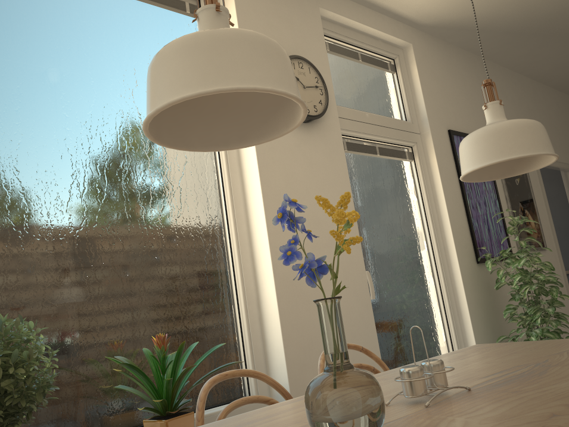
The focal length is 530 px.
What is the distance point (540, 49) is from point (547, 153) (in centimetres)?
407

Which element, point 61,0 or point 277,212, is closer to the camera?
point 277,212

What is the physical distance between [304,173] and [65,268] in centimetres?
128

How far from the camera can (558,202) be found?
685cm

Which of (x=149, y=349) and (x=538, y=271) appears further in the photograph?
(x=538, y=271)

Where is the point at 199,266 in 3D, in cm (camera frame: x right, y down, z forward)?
(-39, 24, 242)

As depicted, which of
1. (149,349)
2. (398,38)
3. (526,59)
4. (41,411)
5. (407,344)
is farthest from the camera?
(526,59)

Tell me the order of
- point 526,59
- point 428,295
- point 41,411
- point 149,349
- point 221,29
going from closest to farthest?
point 221,29, point 41,411, point 149,349, point 428,295, point 526,59

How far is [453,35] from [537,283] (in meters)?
2.03

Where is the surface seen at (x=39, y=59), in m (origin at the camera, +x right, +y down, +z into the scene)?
(-1.00, -0.63, 2.14)

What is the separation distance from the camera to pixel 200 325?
235cm

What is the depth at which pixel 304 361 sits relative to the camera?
97.3 inches

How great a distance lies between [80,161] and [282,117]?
159 cm

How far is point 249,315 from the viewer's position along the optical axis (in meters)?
2.50

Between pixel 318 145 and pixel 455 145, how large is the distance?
148 cm

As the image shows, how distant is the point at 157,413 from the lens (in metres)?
1.93

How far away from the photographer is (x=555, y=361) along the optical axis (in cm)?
124

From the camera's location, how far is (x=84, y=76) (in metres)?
2.26

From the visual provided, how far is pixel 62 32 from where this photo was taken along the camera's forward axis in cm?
224

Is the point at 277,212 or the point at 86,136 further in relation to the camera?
the point at 86,136

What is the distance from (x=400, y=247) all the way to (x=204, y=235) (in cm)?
145

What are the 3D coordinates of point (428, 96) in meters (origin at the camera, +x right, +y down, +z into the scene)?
(1.05, -0.86, 3.86)

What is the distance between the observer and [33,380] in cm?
163
